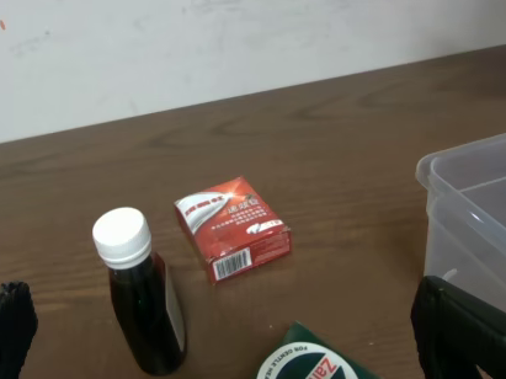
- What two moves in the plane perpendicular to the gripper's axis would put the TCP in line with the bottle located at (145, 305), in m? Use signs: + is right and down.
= (-0.039, 0.106)
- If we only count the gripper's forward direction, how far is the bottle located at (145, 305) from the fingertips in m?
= 0.099
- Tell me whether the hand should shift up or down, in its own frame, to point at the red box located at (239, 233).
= down
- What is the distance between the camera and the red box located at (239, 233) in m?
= 0.315
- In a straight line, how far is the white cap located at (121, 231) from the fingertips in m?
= 0.135
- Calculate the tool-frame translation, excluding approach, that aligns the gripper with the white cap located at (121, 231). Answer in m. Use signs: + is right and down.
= (-0.050, 0.061)
